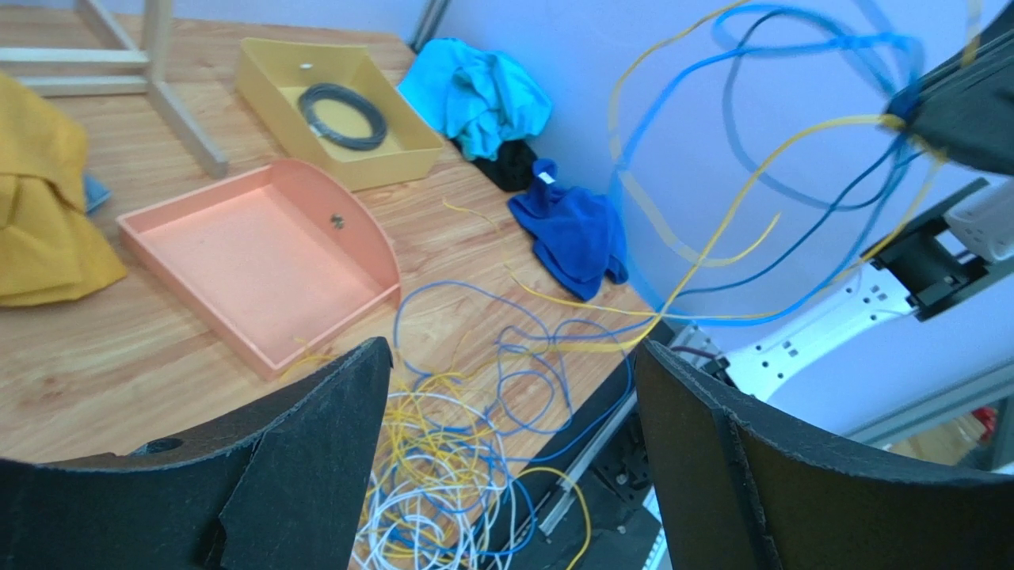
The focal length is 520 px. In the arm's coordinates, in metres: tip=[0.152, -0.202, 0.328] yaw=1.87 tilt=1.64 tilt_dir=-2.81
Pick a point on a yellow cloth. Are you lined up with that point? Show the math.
Yellow cloth: pixel (61, 264)
Going straight down, the gripper lands: below the image
Offset right in the image: about -0.209 m
Offset up in the image: about 0.163 m
Image right, in the arm's axes = (cos(yaw), sin(yaw)) = (cos(1.87), sin(1.87)) = (-0.295, 0.956)
Image up, in the arm's axes = (-sin(yaw), cos(yaw)) = (-0.956, -0.295)
Move = offset right * image right + offset up * image up = -0.209 * (-0.295, 0.956) + 0.163 * (-0.956, -0.295) = (-0.094, -0.248) m
Goal = tip + move = (0.152, -0.202) + (-0.094, -0.248) = (0.058, -0.450) m
Distance to move = sqrt((-0.094)^2 + (-0.248)^2) = 0.265 m
Lined up (within 0.02 m)? 0.265 >= 0.02, so no
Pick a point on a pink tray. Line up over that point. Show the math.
Pink tray: pixel (276, 274)
Going straight down, the gripper lands: below the image
Offset right in the image: about -0.088 m
Offset up in the image: about 0.269 m
Image right, in the arm's axes = (cos(yaw), sin(yaw)) = (cos(1.87), sin(1.87)) = (-0.295, 0.956)
Image up, in the arm's axes = (-sin(yaw), cos(yaw)) = (-0.956, -0.295)
Move = offset right * image right + offset up * image up = -0.088 * (-0.295, 0.956) + 0.269 * (-0.956, -0.295) = (-0.231, -0.163) m
Goal = tip + move = (0.152, -0.202) + (-0.231, -0.163) = (-0.079, -0.365) m
Distance to move = sqrt((-0.231)^2 + (-0.163)^2) = 0.283 m
Lined up to begin with (within 0.02 m)? 0.283 >= 0.02, so no
